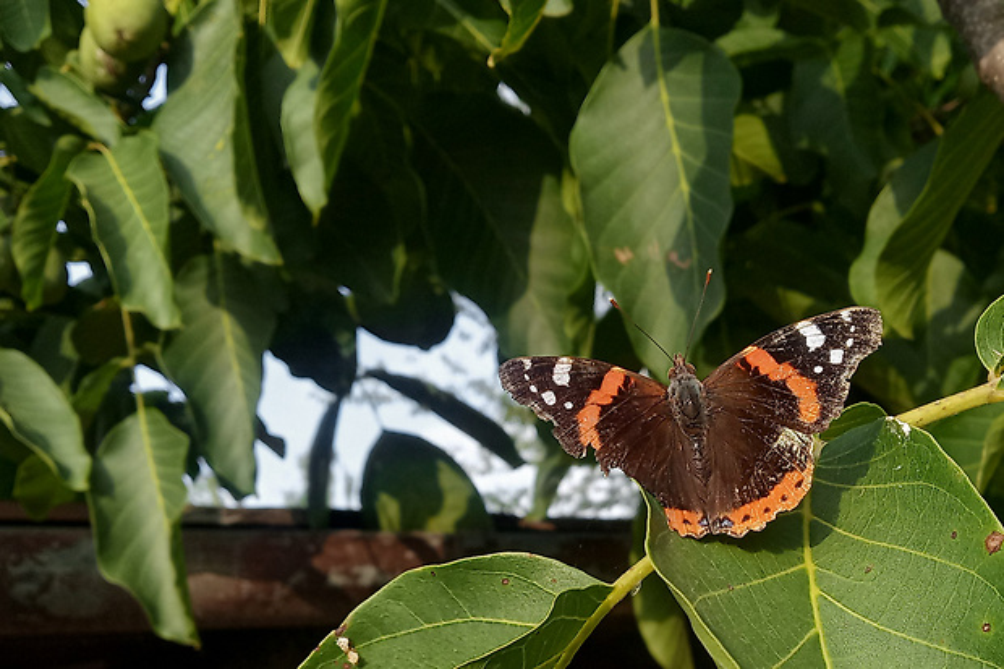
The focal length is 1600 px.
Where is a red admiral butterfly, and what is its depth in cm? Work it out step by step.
Position in the image: (710, 420)
Edge pixels: (554, 433), (842, 404)
Size in pixels = sqrt((842 - 554)^2 + (433 - 404)^2) = 289 px
Physical size ≈ 5.1 cm
Depth = focal length * physical size / size in pixels = 1600 * 5.1 / 289 = 28.2 cm
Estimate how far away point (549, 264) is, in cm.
39.1
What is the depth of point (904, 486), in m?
0.245
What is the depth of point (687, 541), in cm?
25.3
